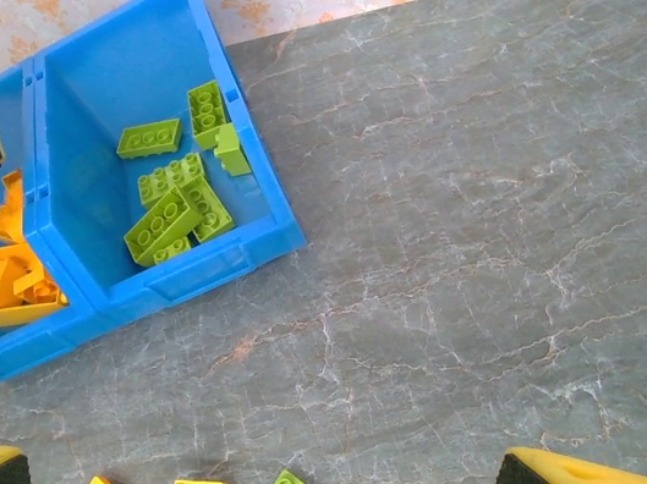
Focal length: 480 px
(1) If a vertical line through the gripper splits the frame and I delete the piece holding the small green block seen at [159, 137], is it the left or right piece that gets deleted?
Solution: left
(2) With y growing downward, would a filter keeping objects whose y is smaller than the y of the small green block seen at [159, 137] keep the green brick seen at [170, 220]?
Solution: no
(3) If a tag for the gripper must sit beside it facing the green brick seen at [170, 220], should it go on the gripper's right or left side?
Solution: left
